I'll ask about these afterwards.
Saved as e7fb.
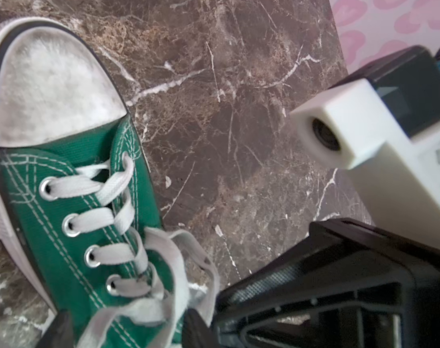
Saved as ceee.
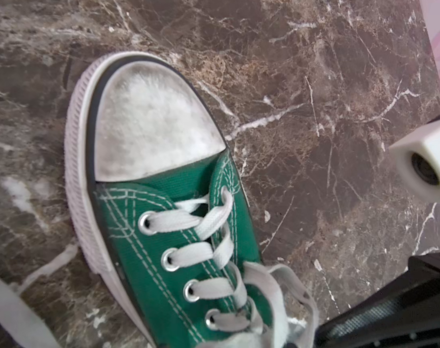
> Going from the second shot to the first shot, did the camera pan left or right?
right
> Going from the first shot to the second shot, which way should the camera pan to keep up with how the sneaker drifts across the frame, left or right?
right
